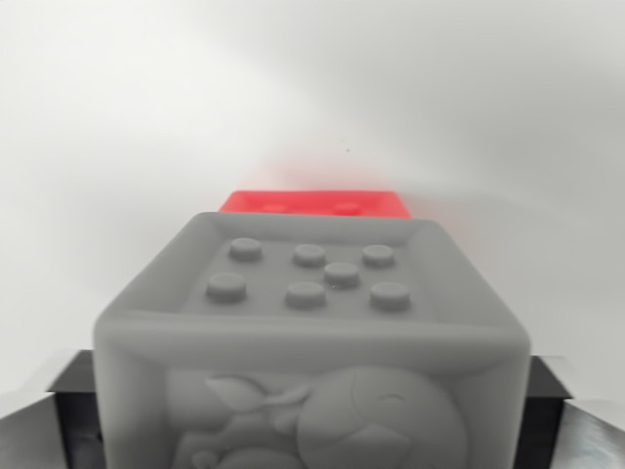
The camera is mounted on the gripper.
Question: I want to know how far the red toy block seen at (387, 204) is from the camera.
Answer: Approximately 15.7 cm

